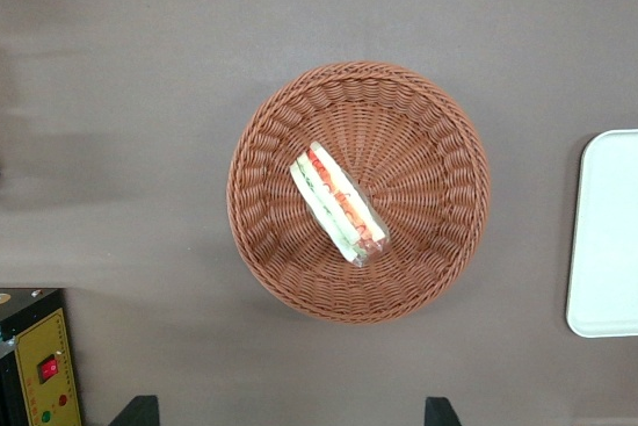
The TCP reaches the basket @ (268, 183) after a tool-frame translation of 6 centimetres to the left, 8 centimetres up and 39 centimetres forward.
